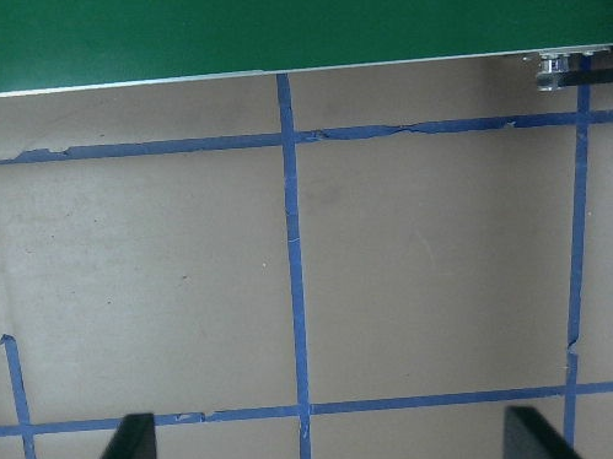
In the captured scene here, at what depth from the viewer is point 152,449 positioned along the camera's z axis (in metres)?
0.143

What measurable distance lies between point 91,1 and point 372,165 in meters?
0.237

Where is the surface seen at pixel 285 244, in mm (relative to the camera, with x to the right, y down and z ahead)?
(-17, 13, 473)

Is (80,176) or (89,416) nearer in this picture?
(80,176)

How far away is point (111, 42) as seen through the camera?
0.361 meters

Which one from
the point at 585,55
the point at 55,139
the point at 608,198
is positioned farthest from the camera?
the point at 608,198

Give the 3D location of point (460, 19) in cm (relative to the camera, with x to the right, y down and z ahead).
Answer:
(9.9, -13.6, 37.1)

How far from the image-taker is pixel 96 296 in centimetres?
47.3

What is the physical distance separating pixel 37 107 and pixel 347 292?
290mm

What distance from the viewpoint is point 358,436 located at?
51.7 centimetres

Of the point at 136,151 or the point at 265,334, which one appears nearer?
the point at 136,151

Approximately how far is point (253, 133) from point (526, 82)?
0.219 meters

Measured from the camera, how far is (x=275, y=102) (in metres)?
0.446

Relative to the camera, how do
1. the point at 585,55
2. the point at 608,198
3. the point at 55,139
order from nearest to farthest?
the point at 585,55
the point at 55,139
the point at 608,198

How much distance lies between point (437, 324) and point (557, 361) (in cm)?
11.3

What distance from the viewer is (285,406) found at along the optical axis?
50.6 centimetres

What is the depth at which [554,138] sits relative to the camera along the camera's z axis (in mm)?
467

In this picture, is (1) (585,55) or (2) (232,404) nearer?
(1) (585,55)

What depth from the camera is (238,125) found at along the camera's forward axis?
0.449 metres

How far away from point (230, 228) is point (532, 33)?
26.2 centimetres

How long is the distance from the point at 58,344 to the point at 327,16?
34.5 cm

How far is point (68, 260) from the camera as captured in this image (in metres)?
0.465

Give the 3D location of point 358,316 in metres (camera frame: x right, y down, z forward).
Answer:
(0.044, 0.074, 0.491)
